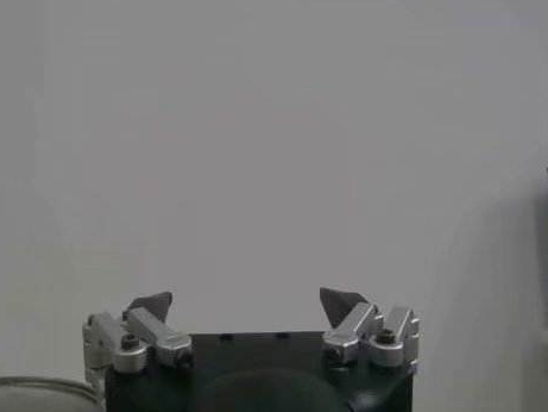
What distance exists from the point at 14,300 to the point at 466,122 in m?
0.80

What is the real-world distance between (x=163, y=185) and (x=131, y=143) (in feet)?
0.28

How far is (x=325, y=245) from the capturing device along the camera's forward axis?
0.65 m

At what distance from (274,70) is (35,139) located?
40.4cm

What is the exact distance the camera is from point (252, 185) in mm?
639

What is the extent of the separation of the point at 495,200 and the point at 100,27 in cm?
72.4

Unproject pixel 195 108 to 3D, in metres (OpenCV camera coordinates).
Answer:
(-0.129, -0.158, 0.634)

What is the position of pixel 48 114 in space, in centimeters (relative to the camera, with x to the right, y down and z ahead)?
(-36.2, -14.6, 59.6)

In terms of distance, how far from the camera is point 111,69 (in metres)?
0.62

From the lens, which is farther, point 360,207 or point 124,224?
point 360,207

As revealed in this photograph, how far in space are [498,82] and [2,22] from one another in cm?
84.3

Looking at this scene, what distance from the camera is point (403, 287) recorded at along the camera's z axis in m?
0.67

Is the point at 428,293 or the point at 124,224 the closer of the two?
the point at 124,224

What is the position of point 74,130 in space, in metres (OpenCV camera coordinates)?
(-0.320, -0.121, 0.601)

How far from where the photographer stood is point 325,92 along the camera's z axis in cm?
67.3

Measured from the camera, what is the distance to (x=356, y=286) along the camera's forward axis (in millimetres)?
653

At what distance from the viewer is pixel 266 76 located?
65.8cm

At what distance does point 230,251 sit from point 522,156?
536 millimetres

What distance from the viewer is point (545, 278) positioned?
2.322 ft

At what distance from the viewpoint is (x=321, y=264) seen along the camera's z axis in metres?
0.65
